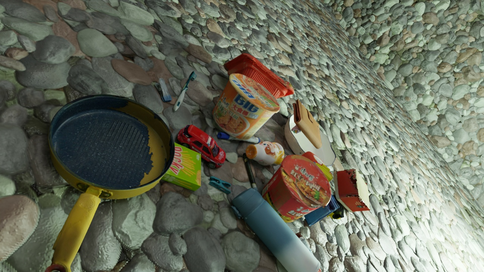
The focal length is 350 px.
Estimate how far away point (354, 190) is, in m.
0.96
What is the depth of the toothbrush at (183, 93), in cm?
86.4
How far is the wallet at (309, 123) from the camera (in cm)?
105.3
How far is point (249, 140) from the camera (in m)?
0.89
